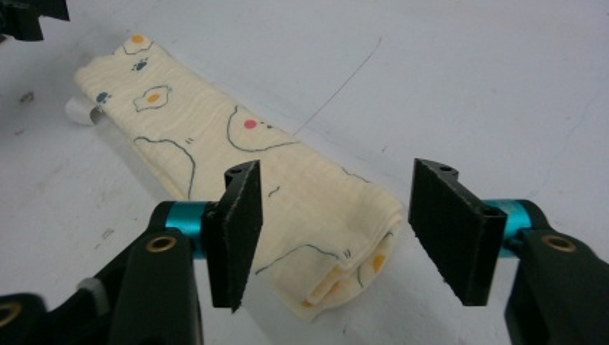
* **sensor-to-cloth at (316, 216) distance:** 15.0 cm
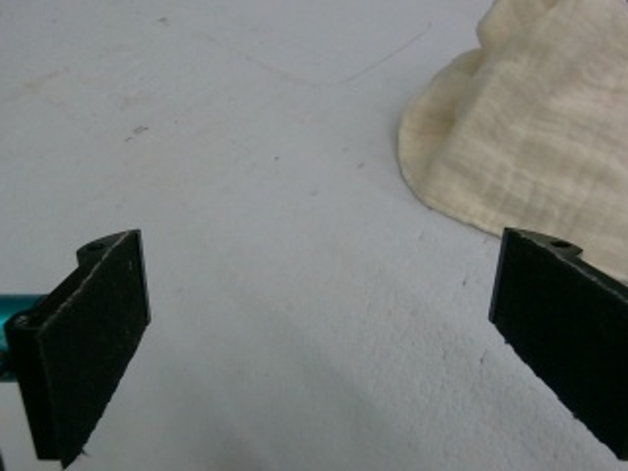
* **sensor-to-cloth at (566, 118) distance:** 19.7 cm
